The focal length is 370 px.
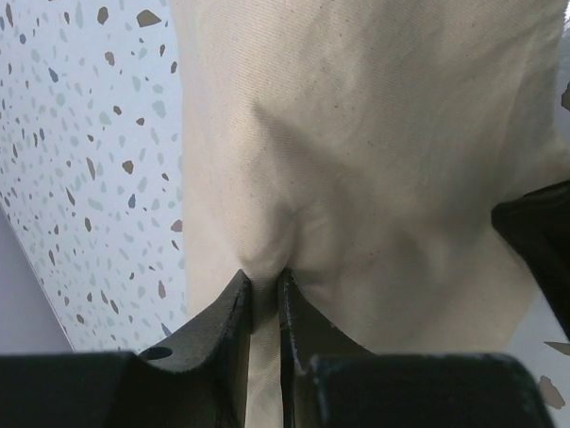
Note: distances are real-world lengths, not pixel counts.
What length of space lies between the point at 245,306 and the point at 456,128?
102 millimetres

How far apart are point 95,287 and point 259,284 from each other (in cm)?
45.9

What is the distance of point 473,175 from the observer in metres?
0.146

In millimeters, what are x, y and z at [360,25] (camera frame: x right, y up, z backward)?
(20, 51, -99)

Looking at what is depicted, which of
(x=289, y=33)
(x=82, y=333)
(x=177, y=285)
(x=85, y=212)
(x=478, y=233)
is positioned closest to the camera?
(x=289, y=33)

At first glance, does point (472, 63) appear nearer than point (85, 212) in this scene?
Yes

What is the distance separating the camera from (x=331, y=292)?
15.8 centimetres

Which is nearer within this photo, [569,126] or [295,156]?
[295,156]

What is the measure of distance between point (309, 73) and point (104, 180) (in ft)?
1.274

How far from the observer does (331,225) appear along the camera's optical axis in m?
0.128

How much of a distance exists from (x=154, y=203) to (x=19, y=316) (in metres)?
0.449

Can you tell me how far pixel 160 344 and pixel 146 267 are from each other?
1.201 feet

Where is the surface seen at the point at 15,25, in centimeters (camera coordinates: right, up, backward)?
(-32.9, 23.1, -44.7)

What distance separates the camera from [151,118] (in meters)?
0.351

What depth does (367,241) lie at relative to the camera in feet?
0.485

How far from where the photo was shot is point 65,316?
1.902 ft

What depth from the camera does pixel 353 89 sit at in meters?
0.106

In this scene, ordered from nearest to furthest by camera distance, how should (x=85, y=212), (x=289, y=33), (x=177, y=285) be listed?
(x=289, y=33), (x=177, y=285), (x=85, y=212)

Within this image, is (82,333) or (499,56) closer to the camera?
(499,56)

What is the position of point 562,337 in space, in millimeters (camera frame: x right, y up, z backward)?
(157, -70, -204)

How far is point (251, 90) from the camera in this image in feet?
0.323

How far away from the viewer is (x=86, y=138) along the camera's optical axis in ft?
1.385

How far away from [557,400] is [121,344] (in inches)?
18.89
